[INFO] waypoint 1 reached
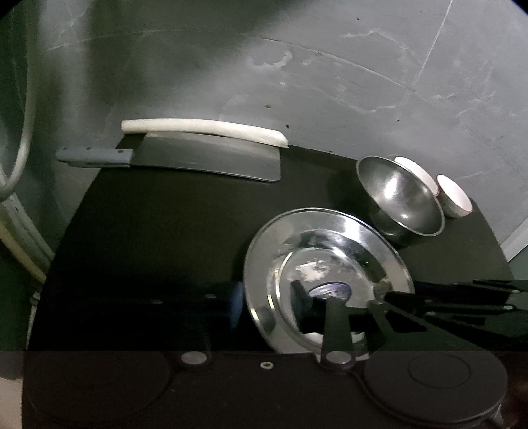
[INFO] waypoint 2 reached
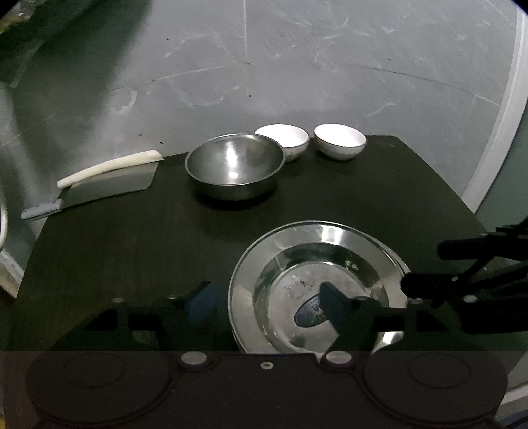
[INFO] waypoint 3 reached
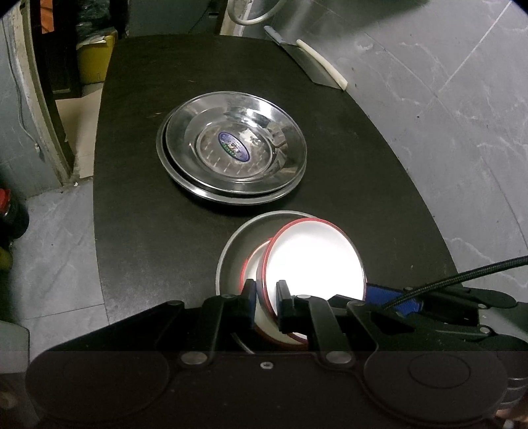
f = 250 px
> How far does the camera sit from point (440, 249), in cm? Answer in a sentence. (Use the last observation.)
As far as I can tell, point (440, 249) is 34.5 cm from the camera.
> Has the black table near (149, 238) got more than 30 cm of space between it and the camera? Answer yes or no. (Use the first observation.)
no
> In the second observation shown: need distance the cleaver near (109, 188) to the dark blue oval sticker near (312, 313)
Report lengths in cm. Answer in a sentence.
As the crow flies, the cleaver near (109, 188) to the dark blue oval sticker near (312, 313) is 35.6 cm.
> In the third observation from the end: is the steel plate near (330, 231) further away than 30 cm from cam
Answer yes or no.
no
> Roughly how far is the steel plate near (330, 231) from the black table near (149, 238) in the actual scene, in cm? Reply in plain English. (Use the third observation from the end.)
Straight-line distance, the steel plate near (330, 231) to the black table near (149, 238): 16.4 cm.
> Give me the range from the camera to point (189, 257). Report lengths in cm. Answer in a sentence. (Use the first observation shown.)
Relative to the camera, point (189, 257) sits at a depth of 19.7 cm.
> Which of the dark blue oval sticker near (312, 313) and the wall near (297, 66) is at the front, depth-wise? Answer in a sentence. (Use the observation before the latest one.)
In the comparison between the dark blue oval sticker near (312, 313) and the wall near (297, 66), the closer to the camera is the dark blue oval sticker.
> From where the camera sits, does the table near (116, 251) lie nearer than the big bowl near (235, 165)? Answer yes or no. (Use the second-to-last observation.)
yes
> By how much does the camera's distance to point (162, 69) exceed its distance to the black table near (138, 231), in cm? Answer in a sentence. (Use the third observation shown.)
Relative to the black table near (138, 231), point (162, 69) is further back by 11.7 cm.
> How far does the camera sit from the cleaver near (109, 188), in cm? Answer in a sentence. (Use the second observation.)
The estimated depth of the cleaver near (109, 188) from the camera is 34.2 cm.
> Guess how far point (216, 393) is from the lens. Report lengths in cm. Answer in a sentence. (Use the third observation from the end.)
As far as I can tell, point (216, 393) is 4.6 cm from the camera.
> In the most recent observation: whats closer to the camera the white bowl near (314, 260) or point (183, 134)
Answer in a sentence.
From the camera's viewpoint, the closer of the white bowl near (314, 260) and point (183, 134) is the white bowl near (314, 260).
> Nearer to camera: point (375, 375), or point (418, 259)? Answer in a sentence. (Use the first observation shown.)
Weighing point (375, 375) against point (418, 259) for camera distance, the nearer is point (375, 375).
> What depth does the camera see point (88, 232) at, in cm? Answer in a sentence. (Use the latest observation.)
In camera coordinates, point (88, 232) has a depth of 86.7 cm.
